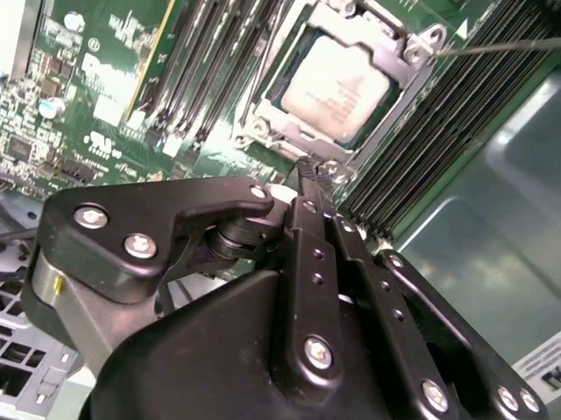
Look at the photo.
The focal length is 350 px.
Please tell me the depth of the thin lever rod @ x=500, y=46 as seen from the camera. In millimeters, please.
132 mm

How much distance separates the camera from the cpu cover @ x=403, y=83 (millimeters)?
170 mm

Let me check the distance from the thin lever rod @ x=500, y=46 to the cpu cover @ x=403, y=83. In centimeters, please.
4.5 cm

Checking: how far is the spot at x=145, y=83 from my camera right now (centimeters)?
14.7 cm

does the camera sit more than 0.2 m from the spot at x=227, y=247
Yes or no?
no

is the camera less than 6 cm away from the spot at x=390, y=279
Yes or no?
no

